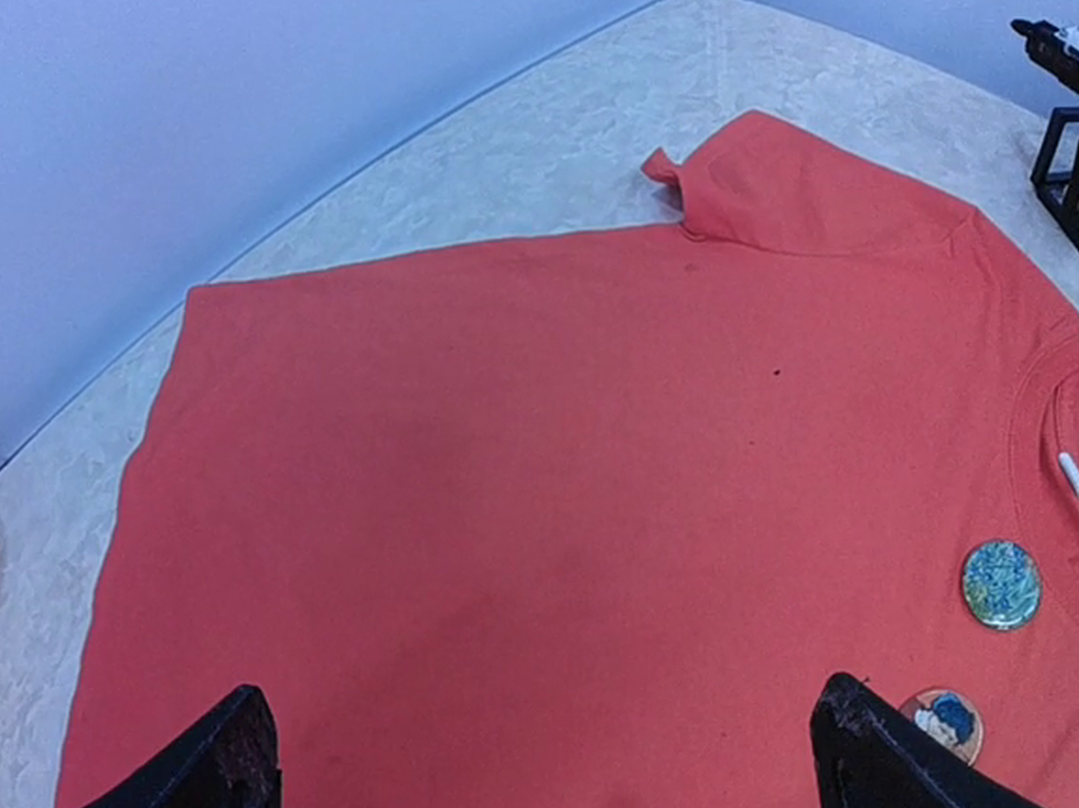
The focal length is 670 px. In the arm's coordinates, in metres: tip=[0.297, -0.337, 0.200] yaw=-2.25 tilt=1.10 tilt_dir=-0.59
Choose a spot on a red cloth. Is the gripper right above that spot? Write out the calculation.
Red cloth: at (542, 519)
Spot straight below the gripper: (626, 778)
Offset right in the image ≈ -0.033 m
Offset up in the image ≈ 0.127 m
Image right, in the arm's axes = (cos(yaw), sin(yaw)) = (cos(-2.25), sin(-2.25)) = (-0.628, -0.778)
Image up, in the arm's axes = (-sin(yaw), cos(yaw)) = (0.778, -0.628)
Move = offset right × image right + offset up × image up = -0.033 × (-0.628, -0.778) + 0.127 × (0.778, -0.628) = (0.120, -0.054) m
New position = tip + move = (0.297, -0.337) + (0.120, -0.054) = (0.417, -0.391) m
Length of the move = √(0.120² + (-0.054)²) = 0.132 m
Lined up (within 0.02 m)? 0.132 ≥ 0.02, so no
